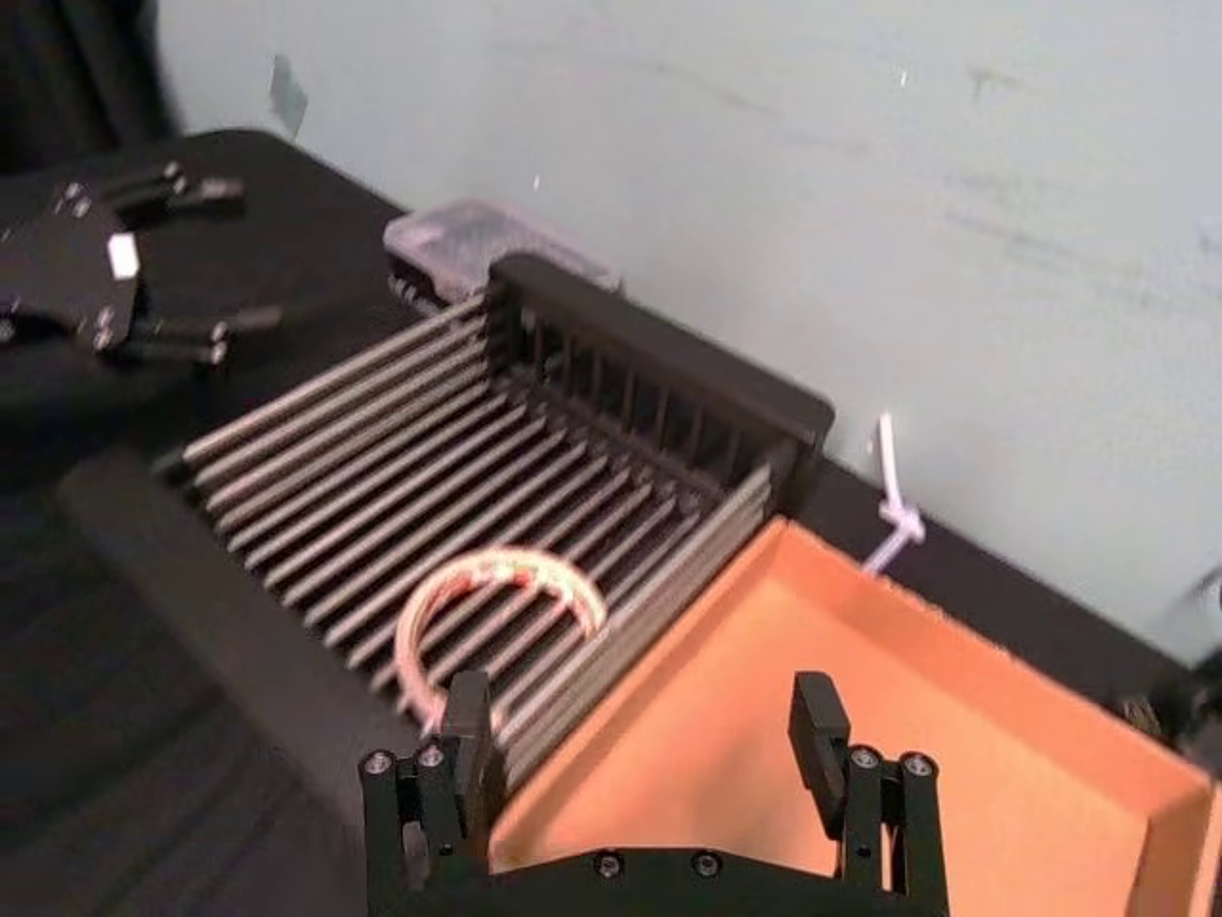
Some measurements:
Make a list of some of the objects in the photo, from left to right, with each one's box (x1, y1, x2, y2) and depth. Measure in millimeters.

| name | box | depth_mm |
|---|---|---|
| black dish rack | [63, 256, 832, 827] | 371 |
| clear plastic container | [384, 199, 621, 304] | 516 |
| copper ring | [393, 546, 607, 736] | 357 |
| orange cardboard box | [493, 520, 1222, 917] | 311 |
| white cable tie | [863, 413, 926, 575] | 408 |

